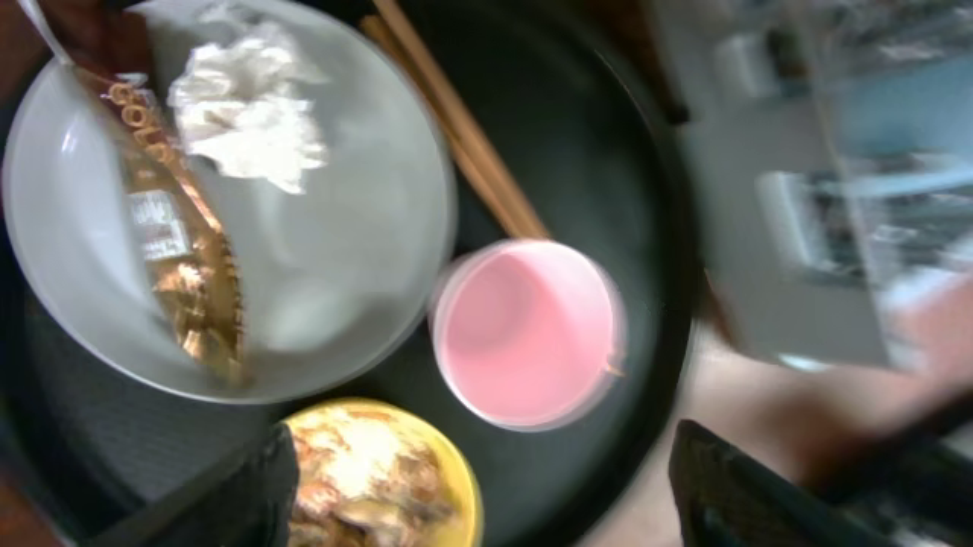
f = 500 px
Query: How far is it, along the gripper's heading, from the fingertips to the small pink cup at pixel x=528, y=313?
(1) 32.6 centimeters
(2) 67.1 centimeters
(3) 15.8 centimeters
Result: 3
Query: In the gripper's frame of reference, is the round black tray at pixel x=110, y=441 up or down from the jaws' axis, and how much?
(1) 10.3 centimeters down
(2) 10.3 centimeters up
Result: 1
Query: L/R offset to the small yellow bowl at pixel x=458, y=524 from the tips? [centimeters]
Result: 1.5 centimeters to the left
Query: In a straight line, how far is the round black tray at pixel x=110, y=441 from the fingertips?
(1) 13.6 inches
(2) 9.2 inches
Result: 2
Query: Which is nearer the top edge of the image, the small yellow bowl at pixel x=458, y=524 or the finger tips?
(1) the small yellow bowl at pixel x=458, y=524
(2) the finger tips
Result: 2
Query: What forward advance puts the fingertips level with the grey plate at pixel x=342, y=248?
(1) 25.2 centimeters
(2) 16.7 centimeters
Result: 2
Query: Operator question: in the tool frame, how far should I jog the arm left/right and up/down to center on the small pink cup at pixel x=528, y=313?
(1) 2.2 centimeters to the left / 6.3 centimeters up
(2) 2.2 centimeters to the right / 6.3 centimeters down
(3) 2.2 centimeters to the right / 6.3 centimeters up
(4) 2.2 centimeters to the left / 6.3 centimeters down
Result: 2
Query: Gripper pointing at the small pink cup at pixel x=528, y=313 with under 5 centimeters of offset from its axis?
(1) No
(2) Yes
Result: 1
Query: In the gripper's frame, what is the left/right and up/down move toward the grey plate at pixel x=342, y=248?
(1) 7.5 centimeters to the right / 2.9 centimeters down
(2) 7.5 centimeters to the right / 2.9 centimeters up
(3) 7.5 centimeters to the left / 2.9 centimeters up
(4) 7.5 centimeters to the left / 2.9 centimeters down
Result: 4
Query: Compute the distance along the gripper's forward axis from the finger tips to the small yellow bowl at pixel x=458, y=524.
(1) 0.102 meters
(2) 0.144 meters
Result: 1
